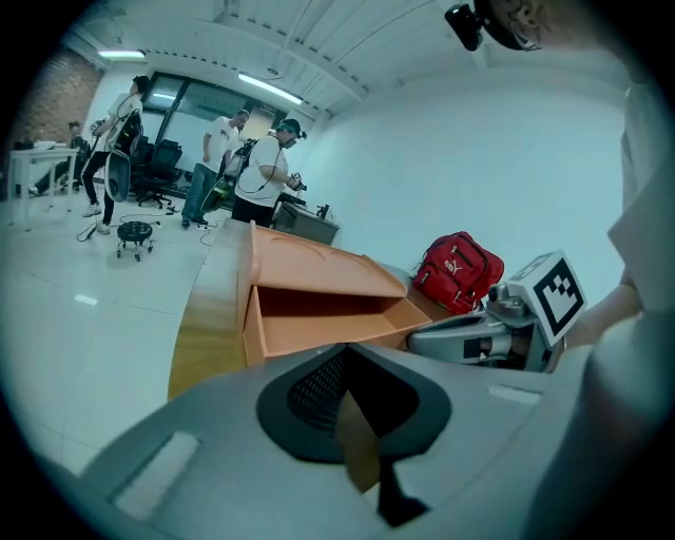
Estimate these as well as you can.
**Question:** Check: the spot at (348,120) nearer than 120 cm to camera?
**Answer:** No

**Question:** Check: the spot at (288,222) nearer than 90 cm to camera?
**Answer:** No

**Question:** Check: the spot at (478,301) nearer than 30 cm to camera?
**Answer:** No

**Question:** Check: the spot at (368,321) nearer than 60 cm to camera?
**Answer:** Yes

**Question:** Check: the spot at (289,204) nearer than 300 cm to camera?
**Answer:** Yes

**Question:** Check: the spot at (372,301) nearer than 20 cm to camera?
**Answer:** No

